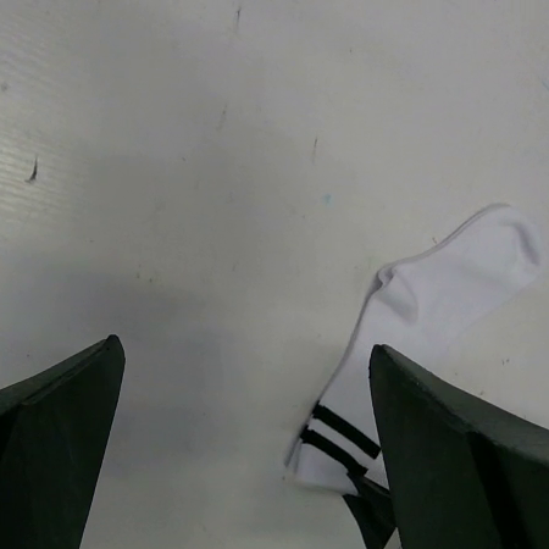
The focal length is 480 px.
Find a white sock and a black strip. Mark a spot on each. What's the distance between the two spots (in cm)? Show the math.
White sock: pixel (427, 295), depth ≈ 36.7 cm
Black strip: pixel (310, 438), depth ≈ 33.1 cm
Offset in the image plane ≈ 13.6 cm
Depth offset = 36.7 − 33.1 = 3.6 cm
Total distance = √(offset in the image plane² + depth offset²) = √(13.6² + 3.6²) = 14.1 cm
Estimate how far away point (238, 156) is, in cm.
28.1
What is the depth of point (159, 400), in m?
0.277
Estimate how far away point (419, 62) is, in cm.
33.6
